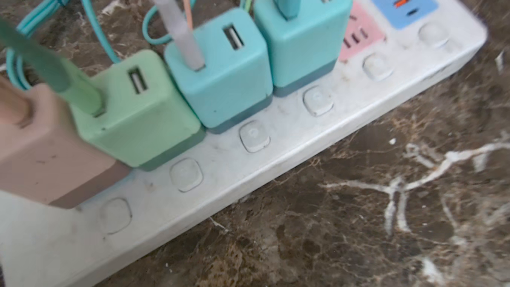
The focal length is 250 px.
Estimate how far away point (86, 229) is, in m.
0.131
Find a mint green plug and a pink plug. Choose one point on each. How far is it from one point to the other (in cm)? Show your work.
Mint green plug: at (138, 116), depth ≈ 10.0 cm
Pink plug: at (33, 154), depth ≈ 9.7 cm
Difference in the image plane ≈ 4.1 cm
Depth difference = 10.0 − 9.7 = 0.3 cm
Distance = √(difference in the image plane² + depth difference²) = √(4.1² + 0.3²) = 4.1 cm
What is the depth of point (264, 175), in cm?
14.5
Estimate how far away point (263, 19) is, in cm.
10.6
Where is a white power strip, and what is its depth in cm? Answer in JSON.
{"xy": [268, 146], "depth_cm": 14.0}
